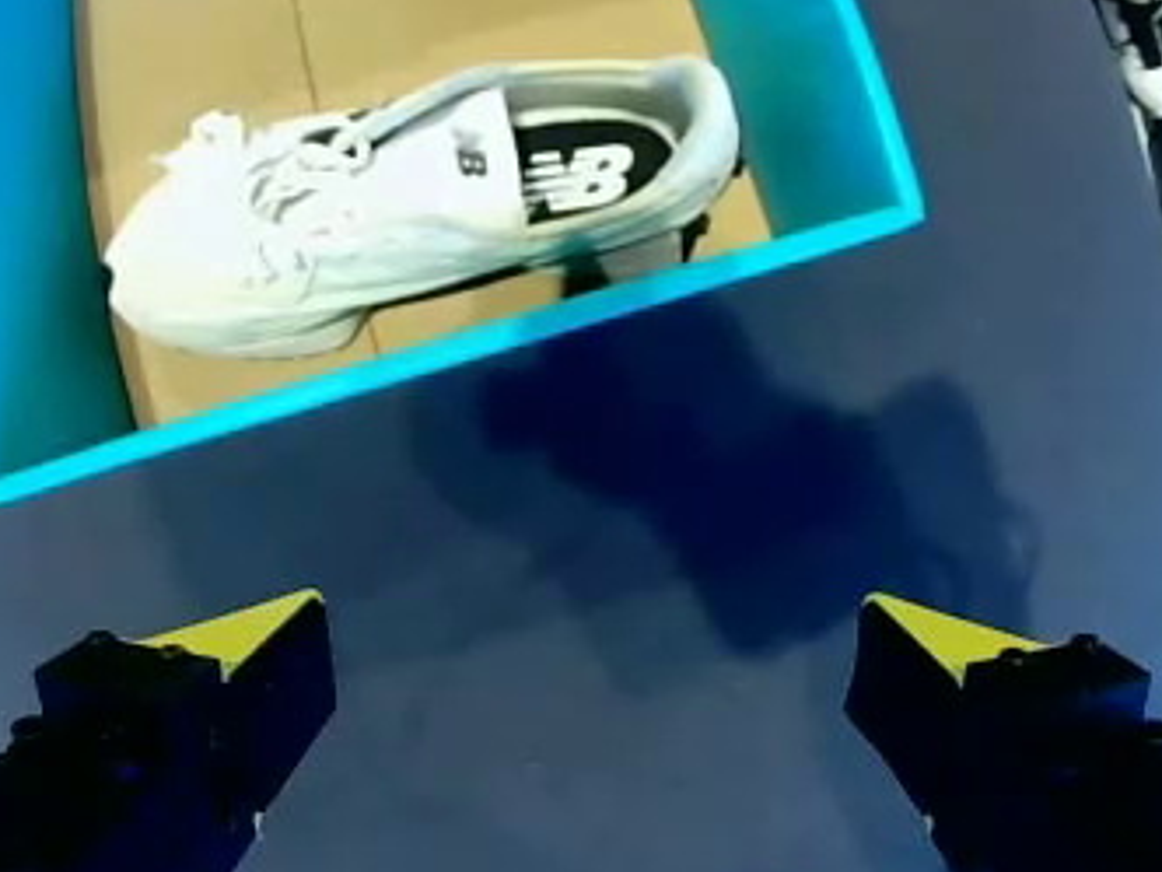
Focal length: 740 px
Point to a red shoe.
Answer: Not in frame
